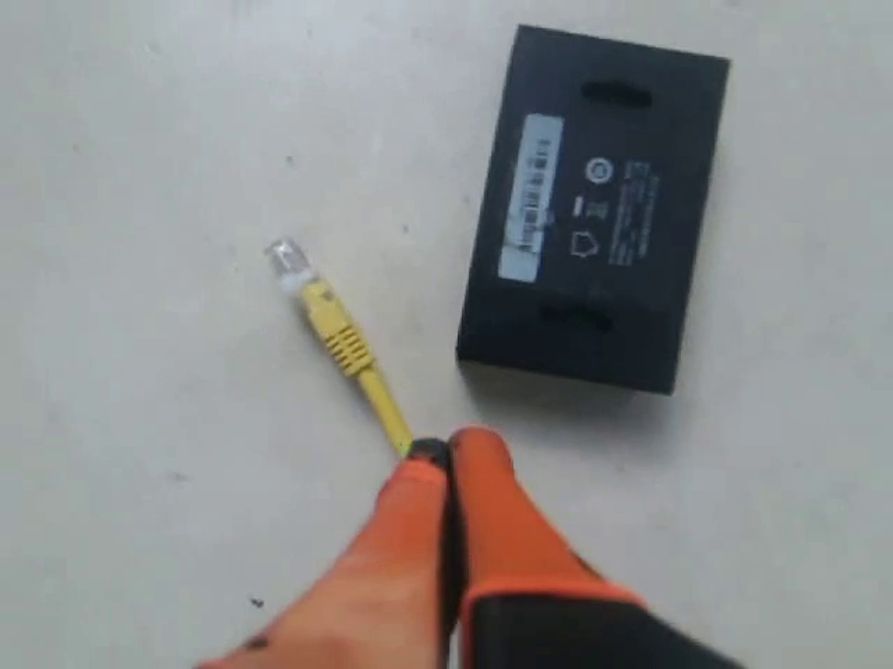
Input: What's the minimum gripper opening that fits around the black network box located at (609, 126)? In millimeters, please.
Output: The black network box located at (609, 126): about 52mm.
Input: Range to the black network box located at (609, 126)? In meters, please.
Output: It's about 0.17m away.
